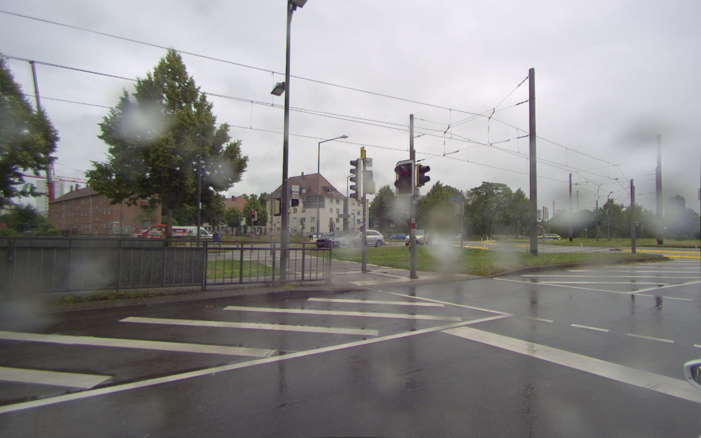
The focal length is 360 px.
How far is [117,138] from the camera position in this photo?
83.4ft

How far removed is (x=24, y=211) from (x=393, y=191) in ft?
322

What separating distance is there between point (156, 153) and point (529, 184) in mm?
23841

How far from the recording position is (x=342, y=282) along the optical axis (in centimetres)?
872

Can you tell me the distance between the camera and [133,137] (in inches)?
997

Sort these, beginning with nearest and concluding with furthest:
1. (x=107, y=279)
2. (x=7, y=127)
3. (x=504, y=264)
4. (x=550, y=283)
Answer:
(x=107, y=279), (x=550, y=283), (x=504, y=264), (x=7, y=127)

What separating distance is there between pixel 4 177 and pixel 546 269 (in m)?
32.7

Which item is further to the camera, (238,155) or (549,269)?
(238,155)

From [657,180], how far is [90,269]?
123 ft

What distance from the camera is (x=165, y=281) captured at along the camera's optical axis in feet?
22.2

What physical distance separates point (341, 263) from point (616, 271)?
9002 mm

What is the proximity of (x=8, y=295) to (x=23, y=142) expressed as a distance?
2464 centimetres

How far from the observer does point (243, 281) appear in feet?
25.2

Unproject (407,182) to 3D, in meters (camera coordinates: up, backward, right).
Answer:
(1.04, -9.91, 1.50)

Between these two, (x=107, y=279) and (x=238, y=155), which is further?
(x=238, y=155)

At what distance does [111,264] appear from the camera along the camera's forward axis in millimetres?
6317

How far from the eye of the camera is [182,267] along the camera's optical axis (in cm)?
692

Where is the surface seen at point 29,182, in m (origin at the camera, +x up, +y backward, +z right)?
(2.57, -24.40, -21.98)

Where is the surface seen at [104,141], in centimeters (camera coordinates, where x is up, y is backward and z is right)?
(566, -2632, -1823)

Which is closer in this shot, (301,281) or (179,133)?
(301,281)

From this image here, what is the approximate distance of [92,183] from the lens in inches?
987

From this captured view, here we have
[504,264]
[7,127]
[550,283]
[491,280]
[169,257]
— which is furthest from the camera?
[7,127]

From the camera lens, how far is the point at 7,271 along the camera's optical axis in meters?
5.59
